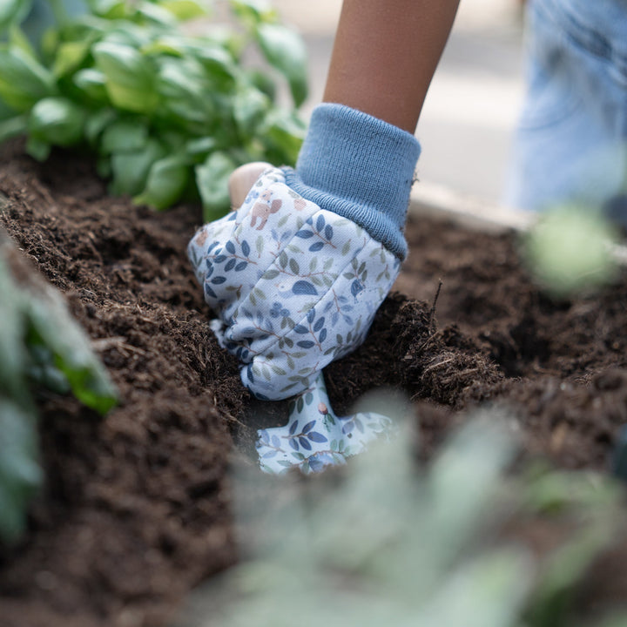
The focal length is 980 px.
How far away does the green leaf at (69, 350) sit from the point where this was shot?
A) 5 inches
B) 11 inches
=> B)
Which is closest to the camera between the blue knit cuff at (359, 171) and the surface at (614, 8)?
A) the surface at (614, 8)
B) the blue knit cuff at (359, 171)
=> B)
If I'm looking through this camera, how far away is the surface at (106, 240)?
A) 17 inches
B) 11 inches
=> A)
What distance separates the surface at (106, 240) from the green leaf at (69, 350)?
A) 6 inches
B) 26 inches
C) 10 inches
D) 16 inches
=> A)
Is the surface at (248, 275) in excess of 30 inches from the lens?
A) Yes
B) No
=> B)
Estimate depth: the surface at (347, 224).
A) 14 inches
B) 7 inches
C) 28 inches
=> A)
